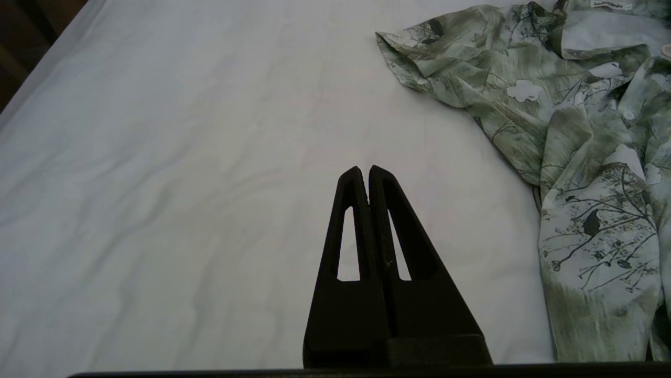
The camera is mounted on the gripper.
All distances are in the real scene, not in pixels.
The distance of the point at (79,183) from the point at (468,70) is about 45.3 centimetres.
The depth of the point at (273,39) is 44.7 centimetres.
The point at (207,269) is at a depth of 29.9 centimetres.
